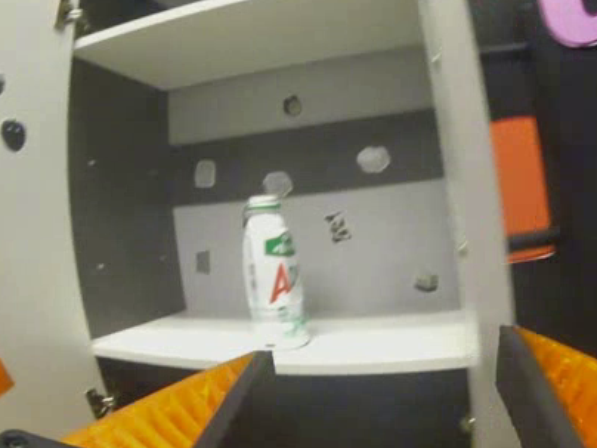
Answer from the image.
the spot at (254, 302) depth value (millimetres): 546
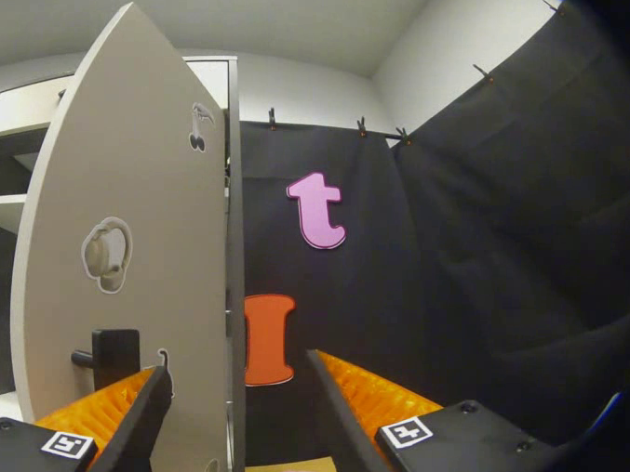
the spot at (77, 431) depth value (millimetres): 56
